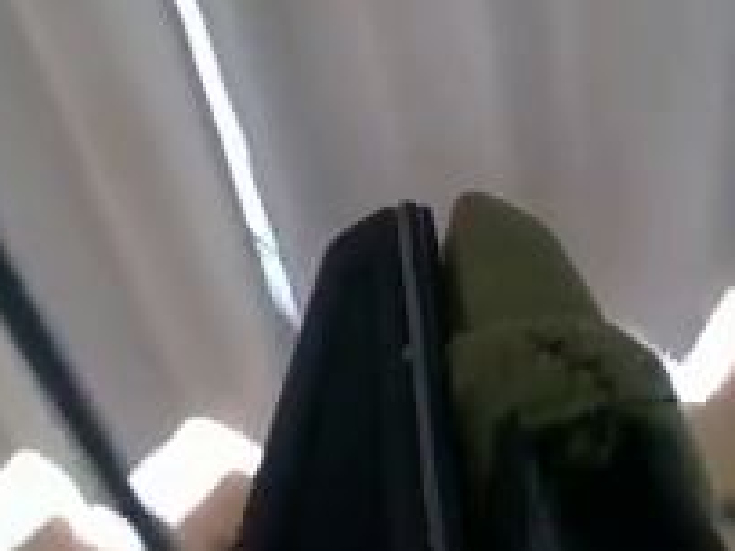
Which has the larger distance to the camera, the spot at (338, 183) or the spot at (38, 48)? The spot at (338, 183).
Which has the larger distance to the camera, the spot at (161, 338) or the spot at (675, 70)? The spot at (161, 338).
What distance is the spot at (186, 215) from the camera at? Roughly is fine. Approximately 40 in.
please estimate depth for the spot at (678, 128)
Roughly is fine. Approximately 40 in.
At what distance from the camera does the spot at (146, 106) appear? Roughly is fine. Approximately 36 in.
